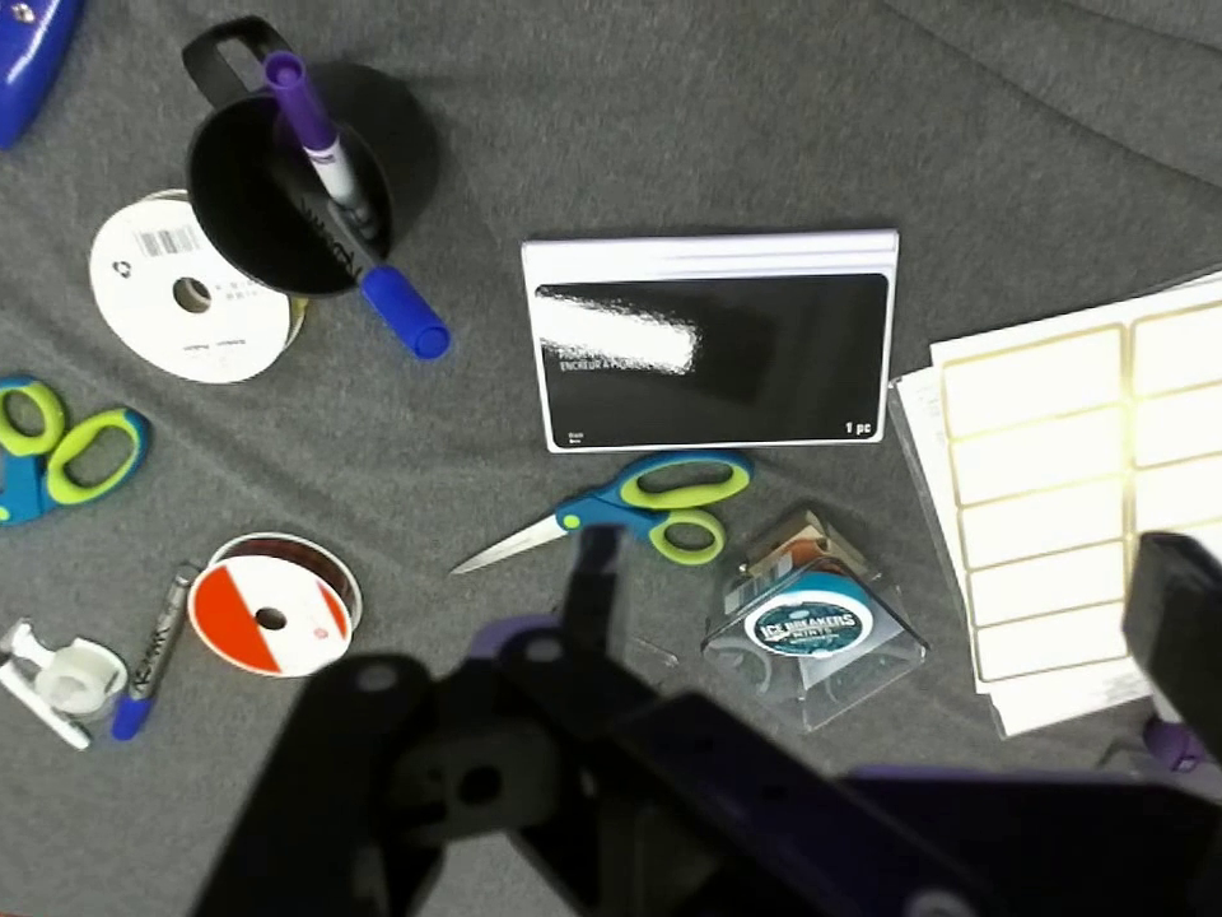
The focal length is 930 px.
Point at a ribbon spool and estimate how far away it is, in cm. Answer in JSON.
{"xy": [276, 603], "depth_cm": 60.2}
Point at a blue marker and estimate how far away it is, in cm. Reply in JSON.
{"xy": [135, 704], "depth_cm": 66.2}
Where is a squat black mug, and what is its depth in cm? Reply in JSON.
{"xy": [260, 231], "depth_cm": 40.1}
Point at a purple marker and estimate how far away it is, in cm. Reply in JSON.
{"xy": [283, 65], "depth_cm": 31.7}
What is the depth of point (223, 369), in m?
0.511
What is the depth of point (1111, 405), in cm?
54.2
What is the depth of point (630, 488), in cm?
54.8
